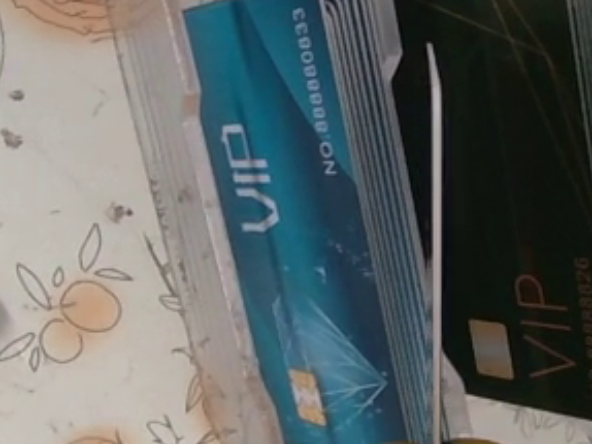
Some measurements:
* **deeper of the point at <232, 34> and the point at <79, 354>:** The point at <79, 354>
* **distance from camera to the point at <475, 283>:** 13.9 cm
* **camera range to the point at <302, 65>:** 13.1 cm
